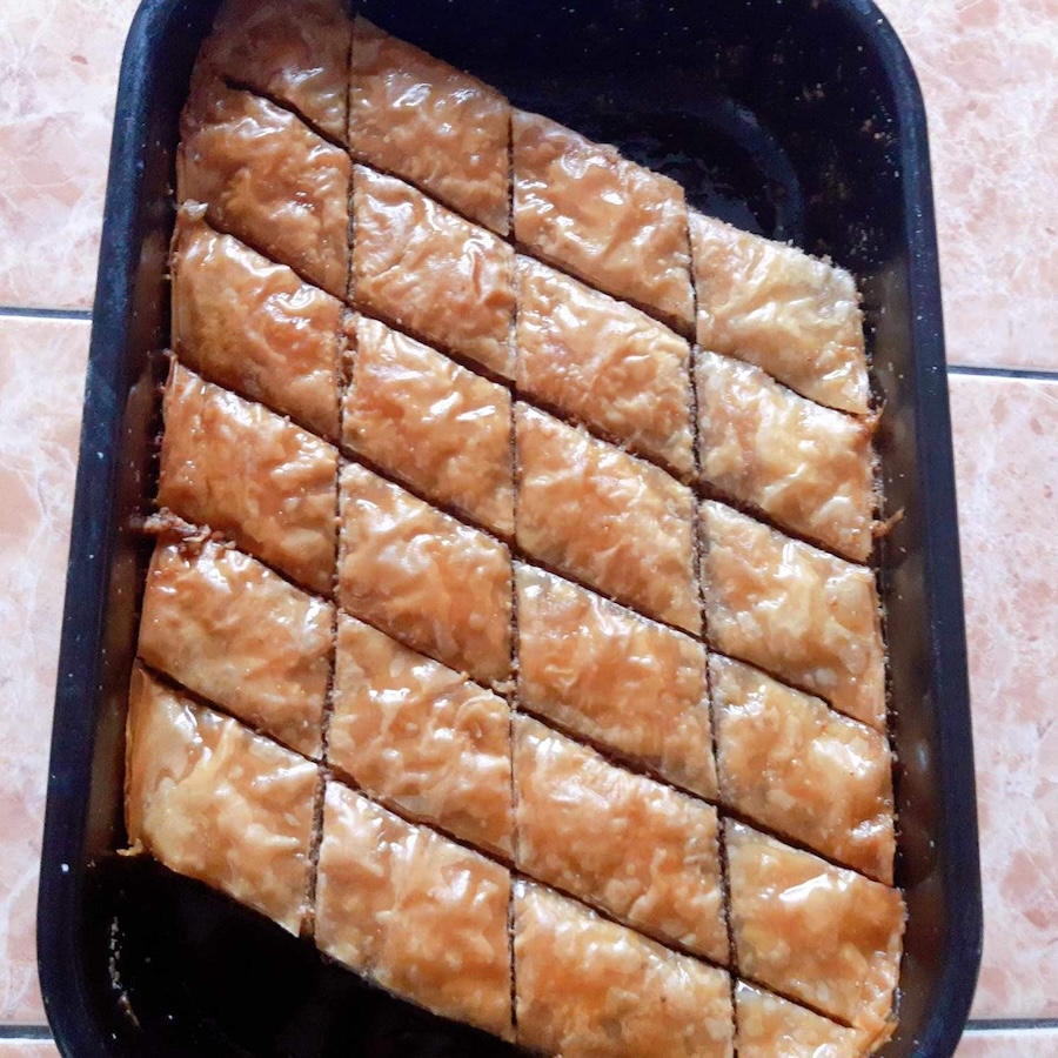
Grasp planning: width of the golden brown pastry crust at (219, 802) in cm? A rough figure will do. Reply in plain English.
It measures about 5 cm.
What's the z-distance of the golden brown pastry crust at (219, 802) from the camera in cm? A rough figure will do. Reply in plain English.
Close to 49 cm.
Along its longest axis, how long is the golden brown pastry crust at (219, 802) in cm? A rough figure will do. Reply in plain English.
About 8 cm, I think.
